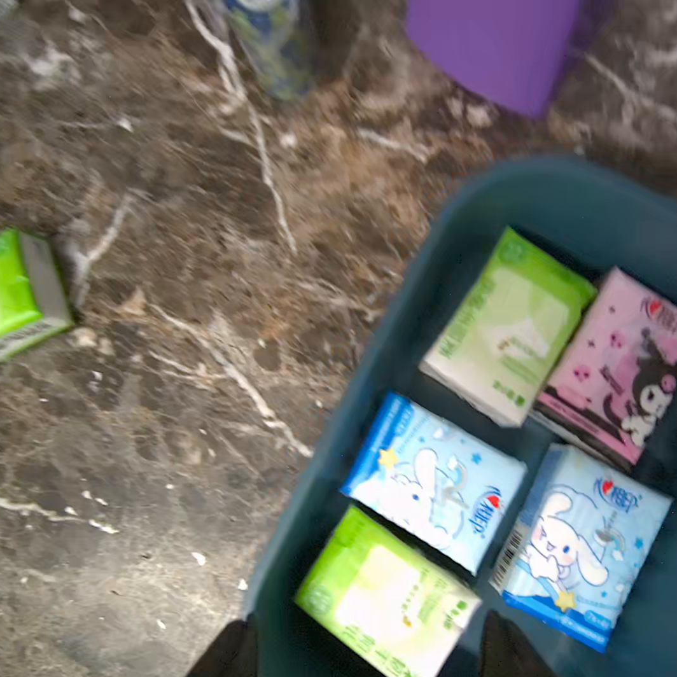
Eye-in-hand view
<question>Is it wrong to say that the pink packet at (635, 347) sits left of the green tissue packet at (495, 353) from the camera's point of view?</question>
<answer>Yes.</answer>
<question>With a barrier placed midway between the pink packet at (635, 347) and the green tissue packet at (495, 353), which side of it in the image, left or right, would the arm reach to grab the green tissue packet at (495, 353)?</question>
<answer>Left.</answer>
